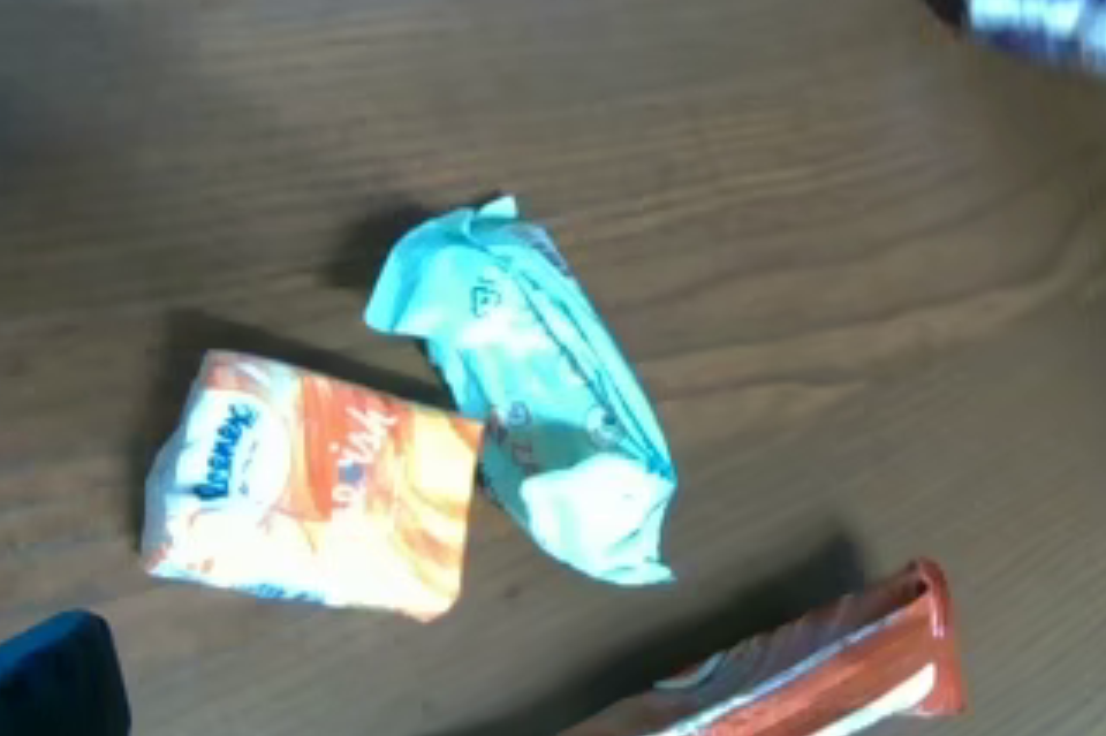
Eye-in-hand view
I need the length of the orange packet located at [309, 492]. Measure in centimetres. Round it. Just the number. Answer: 7
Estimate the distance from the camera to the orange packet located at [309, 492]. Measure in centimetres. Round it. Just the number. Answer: 27
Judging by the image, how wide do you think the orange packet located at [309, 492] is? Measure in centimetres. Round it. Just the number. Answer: 5
